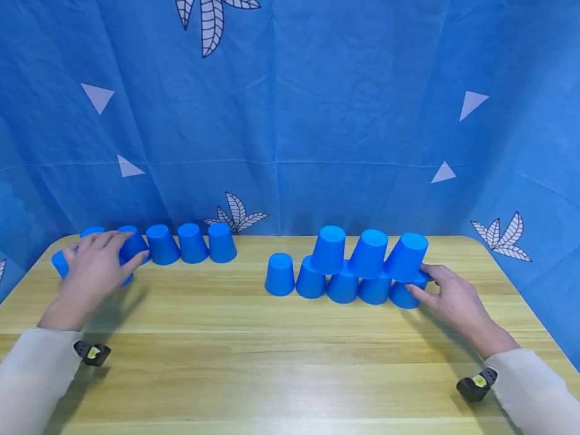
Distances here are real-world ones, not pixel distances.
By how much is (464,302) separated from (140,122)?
0.62 m

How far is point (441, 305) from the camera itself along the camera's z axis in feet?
1.56

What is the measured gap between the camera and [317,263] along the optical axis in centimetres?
53.7

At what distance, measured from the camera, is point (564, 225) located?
1.720 feet

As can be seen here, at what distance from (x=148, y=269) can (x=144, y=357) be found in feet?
0.67

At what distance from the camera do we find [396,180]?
617 millimetres

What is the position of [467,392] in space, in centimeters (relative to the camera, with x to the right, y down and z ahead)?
(24.8, 27.2, 42.0)

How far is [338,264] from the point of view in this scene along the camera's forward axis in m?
0.53

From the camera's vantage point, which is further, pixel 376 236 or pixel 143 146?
pixel 143 146

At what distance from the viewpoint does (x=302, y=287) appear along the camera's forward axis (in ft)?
1.91

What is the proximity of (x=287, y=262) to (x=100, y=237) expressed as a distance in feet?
1.03

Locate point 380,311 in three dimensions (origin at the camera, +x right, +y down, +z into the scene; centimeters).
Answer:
(17.1, 19.8, 56.8)

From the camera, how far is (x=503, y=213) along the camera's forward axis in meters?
0.63

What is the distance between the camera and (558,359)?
50.7 centimetres

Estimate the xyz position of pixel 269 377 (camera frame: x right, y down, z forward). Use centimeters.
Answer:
(-3.1, 27.7, 46.7)

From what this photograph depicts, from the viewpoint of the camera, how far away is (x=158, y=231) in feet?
2.00

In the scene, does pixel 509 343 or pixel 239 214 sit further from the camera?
pixel 239 214

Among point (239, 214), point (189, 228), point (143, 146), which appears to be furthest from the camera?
point (239, 214)

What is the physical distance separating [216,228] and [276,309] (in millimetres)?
216

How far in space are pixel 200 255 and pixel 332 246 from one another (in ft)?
1.00

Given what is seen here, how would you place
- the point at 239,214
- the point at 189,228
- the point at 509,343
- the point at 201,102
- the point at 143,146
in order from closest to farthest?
the point at 509,343
the point at 201,102
the point at 143,146
the point at 189,228
the point at 239,214

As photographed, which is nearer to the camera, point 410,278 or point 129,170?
point 410,278

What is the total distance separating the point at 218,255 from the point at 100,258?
238mm
